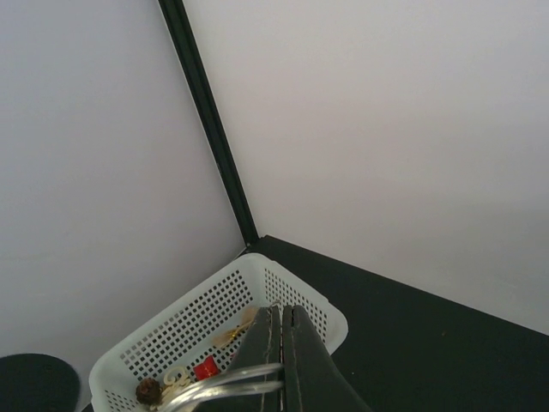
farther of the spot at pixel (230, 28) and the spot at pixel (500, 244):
spot at pixel (230, 28)
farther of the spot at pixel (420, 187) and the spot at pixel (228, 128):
spot at pixel (228, 128)
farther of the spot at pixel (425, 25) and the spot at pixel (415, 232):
spot at pixel (415, 232)
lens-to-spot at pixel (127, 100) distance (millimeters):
579
